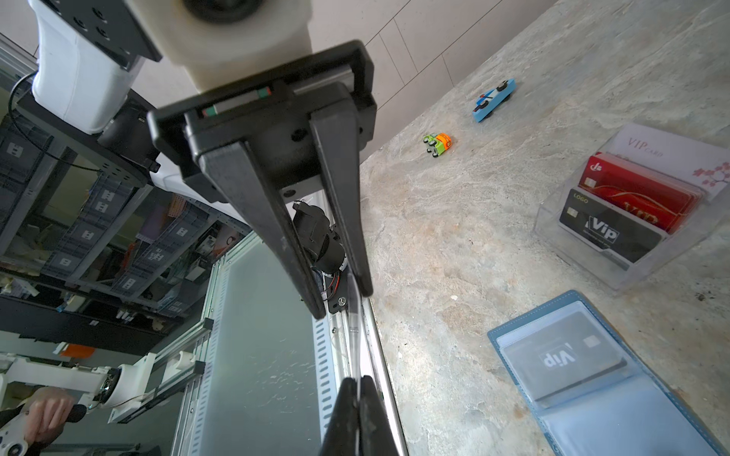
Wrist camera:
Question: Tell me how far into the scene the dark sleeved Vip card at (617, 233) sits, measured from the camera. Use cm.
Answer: around 26 centimeters

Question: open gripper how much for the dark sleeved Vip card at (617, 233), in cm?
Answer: around 5 centimeters

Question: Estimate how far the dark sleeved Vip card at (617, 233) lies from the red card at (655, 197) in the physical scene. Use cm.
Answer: around 4 centimeters

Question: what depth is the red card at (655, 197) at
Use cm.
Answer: around 24 centimeters

